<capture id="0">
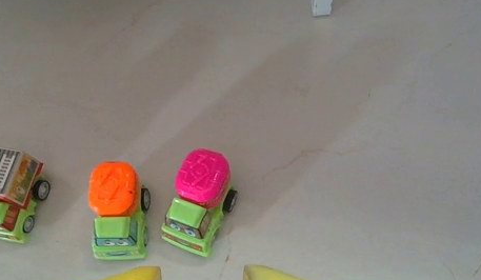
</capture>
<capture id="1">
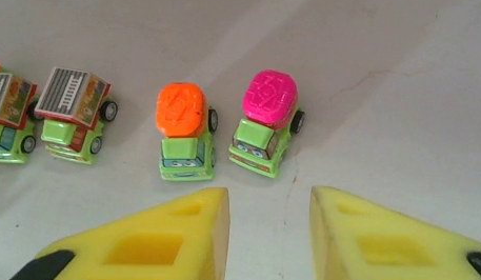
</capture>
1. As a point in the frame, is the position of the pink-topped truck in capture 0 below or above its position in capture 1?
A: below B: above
A
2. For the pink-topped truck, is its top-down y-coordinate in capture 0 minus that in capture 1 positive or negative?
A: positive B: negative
A
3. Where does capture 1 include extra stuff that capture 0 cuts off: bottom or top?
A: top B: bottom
B
